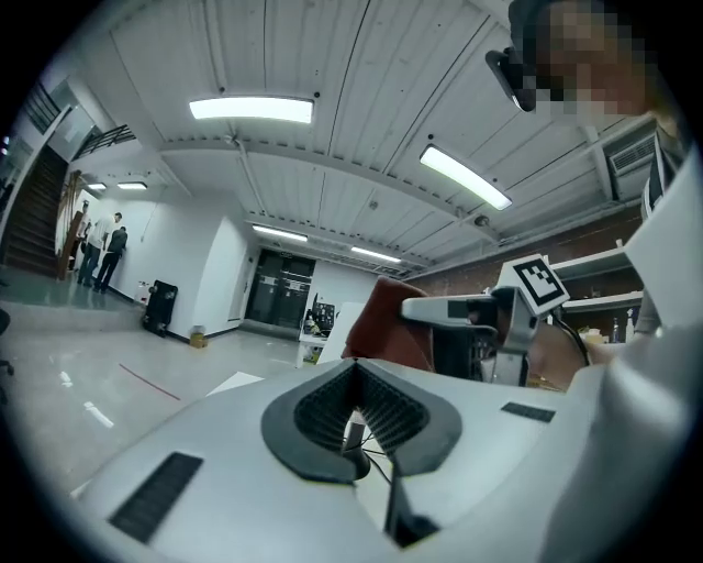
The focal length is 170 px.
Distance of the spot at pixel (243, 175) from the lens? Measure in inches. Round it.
about 83in
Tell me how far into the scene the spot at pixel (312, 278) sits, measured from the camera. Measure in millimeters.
about 4374mm
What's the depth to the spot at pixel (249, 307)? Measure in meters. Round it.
about 4.09m
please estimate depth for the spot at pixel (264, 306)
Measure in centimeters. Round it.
about 416cm
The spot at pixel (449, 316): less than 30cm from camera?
yes
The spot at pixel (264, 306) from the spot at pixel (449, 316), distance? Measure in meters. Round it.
about 4.76m
